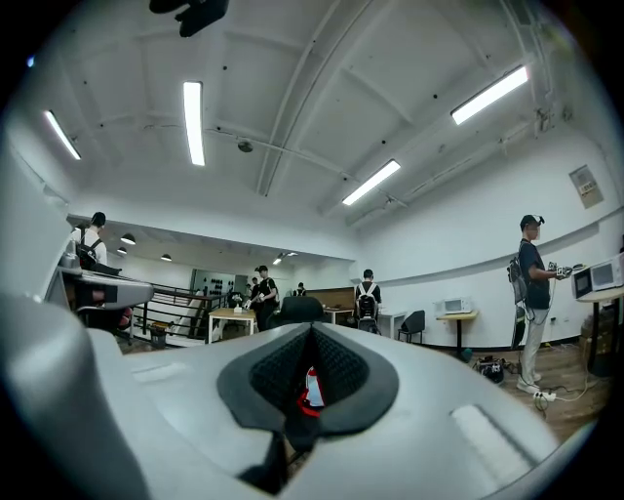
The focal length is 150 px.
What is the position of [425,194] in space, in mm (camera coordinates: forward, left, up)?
(2604, -2449, 1193)

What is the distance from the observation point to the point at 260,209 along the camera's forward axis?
3208 mm

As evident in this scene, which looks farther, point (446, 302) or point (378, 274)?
point (378, 274)

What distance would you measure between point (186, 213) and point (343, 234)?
3.882 metres

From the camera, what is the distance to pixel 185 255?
5344mm

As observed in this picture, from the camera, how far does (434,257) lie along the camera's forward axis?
240.0 centimetres

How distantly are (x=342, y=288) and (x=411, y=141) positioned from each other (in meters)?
4.462

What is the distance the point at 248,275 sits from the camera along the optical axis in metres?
6.148

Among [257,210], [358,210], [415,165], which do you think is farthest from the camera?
[358,210]

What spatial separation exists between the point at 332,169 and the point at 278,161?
1002 millimetres

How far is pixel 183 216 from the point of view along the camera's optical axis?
239.0cm

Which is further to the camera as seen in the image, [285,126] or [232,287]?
[232,287]

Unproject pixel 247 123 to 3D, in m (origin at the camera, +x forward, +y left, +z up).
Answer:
(1.774, 1.008, 1.978)

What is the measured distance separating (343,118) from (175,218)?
3.489 meters

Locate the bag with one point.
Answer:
(315, 388)

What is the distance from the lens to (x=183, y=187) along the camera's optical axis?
244.9 centimetres

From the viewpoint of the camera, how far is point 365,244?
4094 millimetres

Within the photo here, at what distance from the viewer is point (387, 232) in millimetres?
3465

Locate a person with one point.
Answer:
(531, 292)
